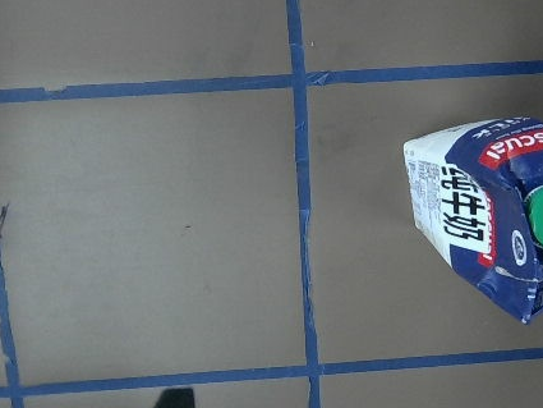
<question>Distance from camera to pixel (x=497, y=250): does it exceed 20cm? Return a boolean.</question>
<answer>True</answer>
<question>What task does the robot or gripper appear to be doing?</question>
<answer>Possibly approaching a carton to pick it up</answer>
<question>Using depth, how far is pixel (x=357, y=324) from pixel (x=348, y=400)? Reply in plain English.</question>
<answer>roughly 7cm</answer>
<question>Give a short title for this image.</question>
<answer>Carton on a blue-taped grid</answer>
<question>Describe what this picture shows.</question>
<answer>A dark blue and white carton with Chinese lettering and a green cap lies at the right side of a grey-brown surface marked with a grid of blue tape.</answer>
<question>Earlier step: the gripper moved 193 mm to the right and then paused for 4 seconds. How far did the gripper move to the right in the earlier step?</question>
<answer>The gripper moved 193 mm to the right.</answer>
